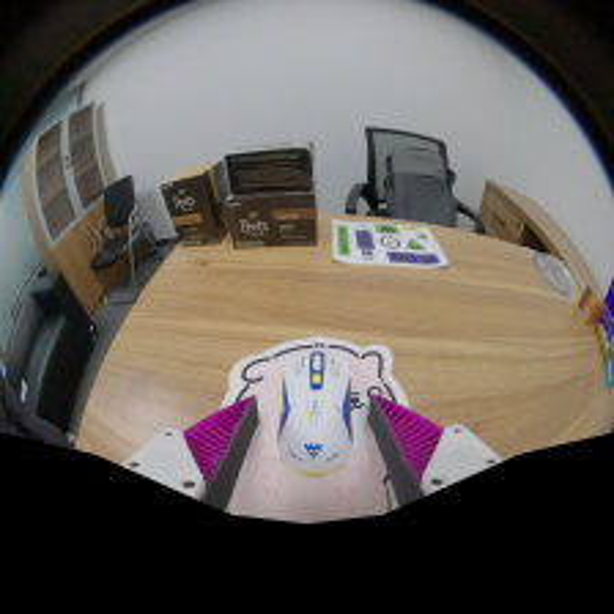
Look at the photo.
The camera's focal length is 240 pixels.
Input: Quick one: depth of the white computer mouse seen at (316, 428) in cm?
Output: 17.1 cm
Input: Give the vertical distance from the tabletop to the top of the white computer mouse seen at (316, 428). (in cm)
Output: 4.2 cm
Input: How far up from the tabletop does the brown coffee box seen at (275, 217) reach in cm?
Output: 9.3 cm
